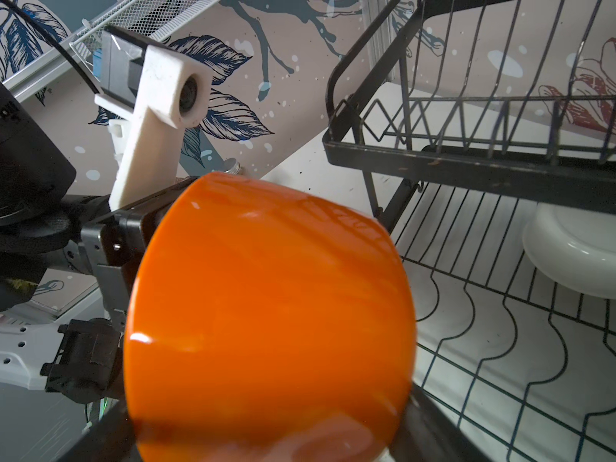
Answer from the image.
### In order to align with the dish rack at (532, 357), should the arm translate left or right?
right

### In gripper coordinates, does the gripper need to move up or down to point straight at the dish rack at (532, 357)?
down

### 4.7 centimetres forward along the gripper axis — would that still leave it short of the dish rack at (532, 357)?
yes

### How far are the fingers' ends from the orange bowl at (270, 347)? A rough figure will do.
approx. 4 centimetres

